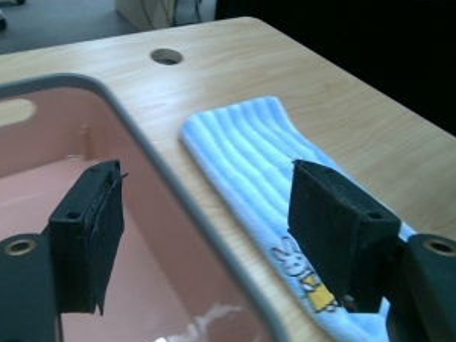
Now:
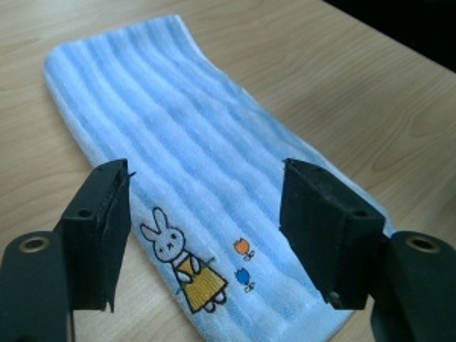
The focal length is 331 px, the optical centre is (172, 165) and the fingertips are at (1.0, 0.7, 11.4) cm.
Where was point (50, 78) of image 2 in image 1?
[190, 137]
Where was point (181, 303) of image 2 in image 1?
[305, 306]
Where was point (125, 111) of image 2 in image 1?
[247, 166]
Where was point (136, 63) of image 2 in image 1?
[248, 131]
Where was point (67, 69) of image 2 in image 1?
[203, 132]
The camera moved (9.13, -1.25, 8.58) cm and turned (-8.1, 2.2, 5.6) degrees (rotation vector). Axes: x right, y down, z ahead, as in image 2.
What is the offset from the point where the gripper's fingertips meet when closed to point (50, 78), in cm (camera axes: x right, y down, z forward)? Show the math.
Match in image 1: (190, 137)
Lens distortion: small
With the camera's turn undone = (190, 137) rotated by (8.1, -2.2, -5.6) degrees = (172, 88)
Disparity in x = 172 - 50 = 122 px
Pixels from centre = 172 - 172 = 0 px
Depth = (focal length × move right - pixels from centre × move ahead) / disparity = (331 × 9.13 - 0 × 8.58) / 122 = (3022.03 - 0) / 122 = 3022.03 / 122 = 24.8 cm
Right of the camera = (x - centre x) × depth / focal length = (50 - 172) × 24.8 / 331 = -9.1 cm
Down from the camera = (y - centre y) × depth / focal length = (78 - 165) × 24.8 / 331 = -6.5 cm
Offset = (right, down, depth) - fingertips = (-9.1, -6.5, 24.8) - (1.0, 0.7, 11.4) = (-10.1, -7.2, 13.4) cm
If I closed now, would that point be between the fingertips? no
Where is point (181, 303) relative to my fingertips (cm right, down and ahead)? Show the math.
Match in image 1: (305, 306)
Lens distortion: small
With the camera's turn undone = (305, 306) rotated by (8.1, -2.2, -5.6) degrees = (295, 240)
Disparity in x = 295 - 181 = 114 px
Pixels from centre = 295 - 172 = 123 px
Depth = (focal length × move right - pixels from centre × move ahead) / disparity = (331 × 9.13 - 123 × 8.58) / 114 = (3022.03 - 1055.34) / 114 = 1966.69 / 114 = 17.3 cm
Right of the camera = (x - centre x) × depth / focal length = (181 - 172) × 17.3 / 331 = 0.5 cm
Down from the camera = (y - centre y) × depth / focal length = (303 - 165) × 17.3 / 331 = 7.2 cm
Offset = (right, down, depth) - fingertips = (0.5, 7.2, 17.3) - (1.0, 0.7, 11.4) = (-0.5, 6.5, 5.9) cm
If I closed now, would that point be between the fingertips? no
